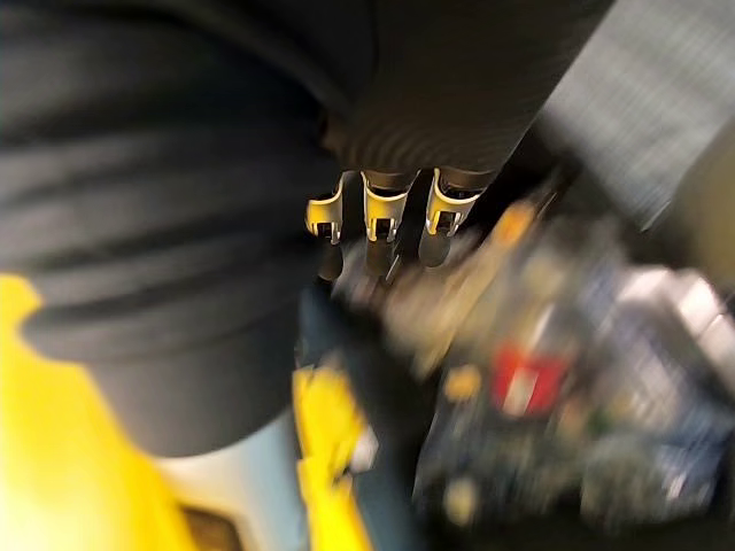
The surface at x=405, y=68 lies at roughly 2 inches from the camera.
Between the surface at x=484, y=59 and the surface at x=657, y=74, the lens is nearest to the surface at x=484, y=59.
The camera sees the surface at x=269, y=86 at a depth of 2 inches.
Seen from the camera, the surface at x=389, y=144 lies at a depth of 3 inches.
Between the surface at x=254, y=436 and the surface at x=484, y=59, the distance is 3 inches.
